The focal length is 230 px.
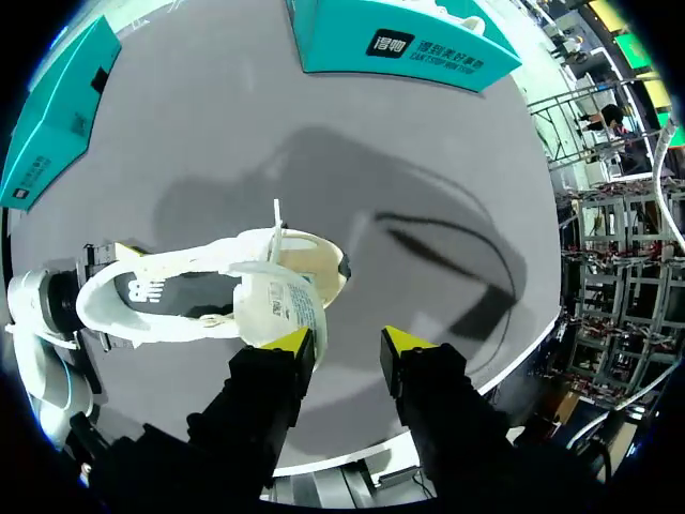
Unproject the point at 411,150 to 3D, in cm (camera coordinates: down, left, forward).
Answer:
(-13.7, -9.1, 29.3)

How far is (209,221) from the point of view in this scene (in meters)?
0.228

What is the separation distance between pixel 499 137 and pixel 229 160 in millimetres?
487

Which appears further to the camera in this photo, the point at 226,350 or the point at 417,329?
the point at 417,329

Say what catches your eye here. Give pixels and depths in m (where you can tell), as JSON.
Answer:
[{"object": "dark insole", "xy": [182, 295], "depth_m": 0.217}, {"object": "tongue", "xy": [277, 305]}]

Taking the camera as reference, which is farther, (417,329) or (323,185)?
(417,329)

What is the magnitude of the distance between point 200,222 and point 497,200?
0.463 m

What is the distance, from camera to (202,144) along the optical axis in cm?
22.1

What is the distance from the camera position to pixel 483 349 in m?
0.344

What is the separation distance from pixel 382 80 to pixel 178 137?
1.008 feet

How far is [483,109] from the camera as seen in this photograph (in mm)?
342

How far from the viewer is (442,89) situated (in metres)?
0.312

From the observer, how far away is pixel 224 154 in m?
0.230

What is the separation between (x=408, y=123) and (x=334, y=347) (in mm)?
328

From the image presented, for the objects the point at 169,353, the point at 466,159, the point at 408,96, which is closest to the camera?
the point at 169,353

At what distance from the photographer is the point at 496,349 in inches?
14.02

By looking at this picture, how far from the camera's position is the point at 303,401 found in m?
0.258

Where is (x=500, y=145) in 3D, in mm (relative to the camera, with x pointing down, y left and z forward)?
(-208, -312, 353)
